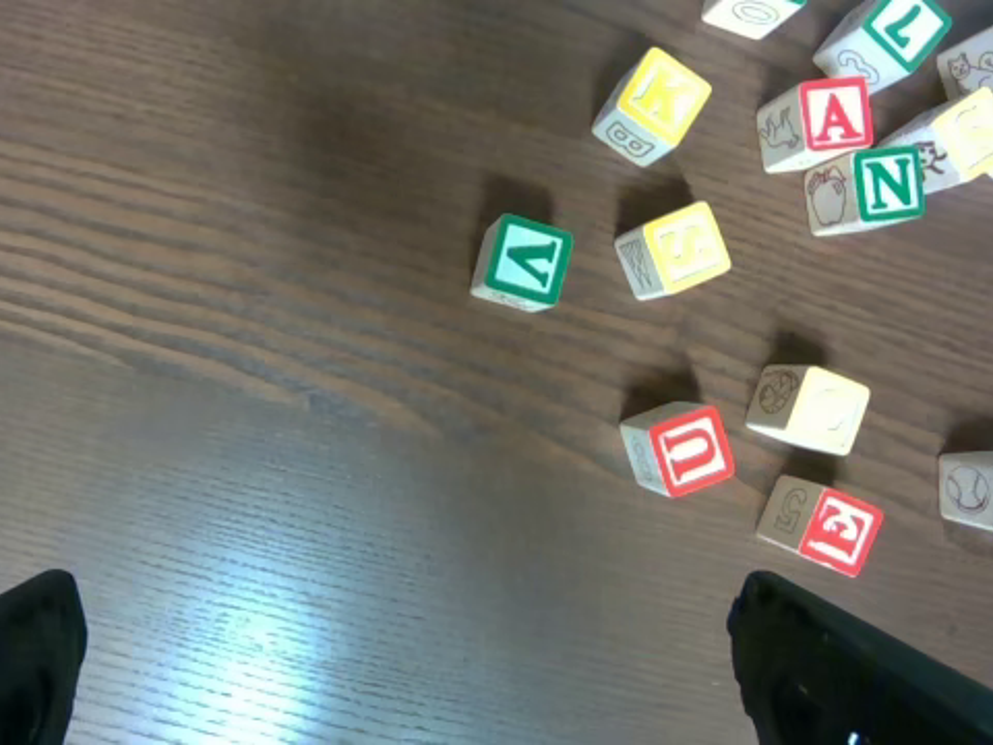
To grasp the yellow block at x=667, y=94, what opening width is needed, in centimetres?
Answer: It measures about 3.0 cm.
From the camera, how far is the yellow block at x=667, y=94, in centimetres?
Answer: Looks like 26.6 cm.
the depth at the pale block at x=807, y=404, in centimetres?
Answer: It's about 27.3 cm away.
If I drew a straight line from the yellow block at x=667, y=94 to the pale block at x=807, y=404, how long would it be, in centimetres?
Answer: roughly 13.8 cm
